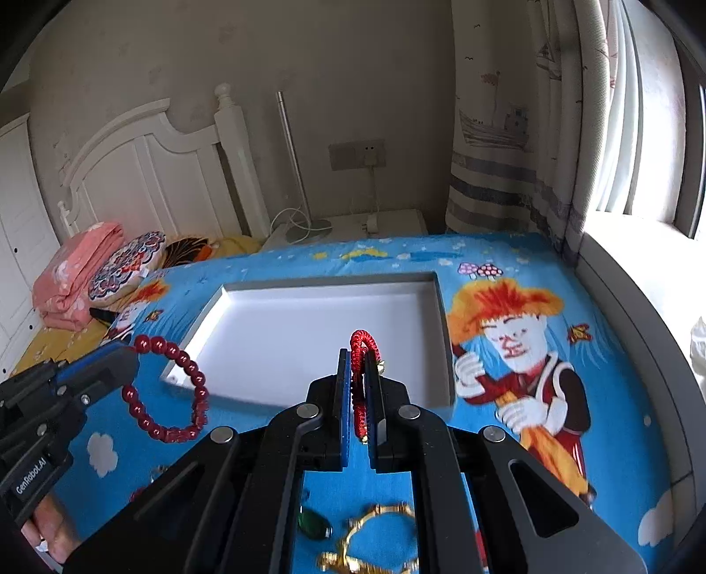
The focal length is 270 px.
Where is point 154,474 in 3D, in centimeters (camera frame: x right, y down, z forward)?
(-20.2, 18.4, 17.0)

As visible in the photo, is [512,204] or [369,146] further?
[369,146]

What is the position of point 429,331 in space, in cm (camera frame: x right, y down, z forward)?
(7.8, 4.1, 27.4)

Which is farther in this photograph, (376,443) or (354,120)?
(354,120)

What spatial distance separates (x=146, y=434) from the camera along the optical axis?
20.8 cm

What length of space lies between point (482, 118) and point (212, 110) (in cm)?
84.4

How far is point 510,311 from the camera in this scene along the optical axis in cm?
27.9

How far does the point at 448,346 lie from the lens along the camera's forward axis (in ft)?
0.746

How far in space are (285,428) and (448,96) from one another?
2.958 ft

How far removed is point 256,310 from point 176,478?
0.314 meters

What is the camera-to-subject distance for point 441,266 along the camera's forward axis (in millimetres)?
361

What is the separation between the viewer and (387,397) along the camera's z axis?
0.091 m

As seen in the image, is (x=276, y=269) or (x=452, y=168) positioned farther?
(x=452, y=168)

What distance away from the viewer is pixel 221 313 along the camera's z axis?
347 millimetres

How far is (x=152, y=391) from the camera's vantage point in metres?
0.256

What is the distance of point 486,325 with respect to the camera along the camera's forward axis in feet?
0.880

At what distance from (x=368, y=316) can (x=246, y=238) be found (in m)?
0.751

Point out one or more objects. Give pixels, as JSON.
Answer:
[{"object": "red cord bracelet", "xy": [362, 349]}, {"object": "bead bracelet", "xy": [169, 387]}]
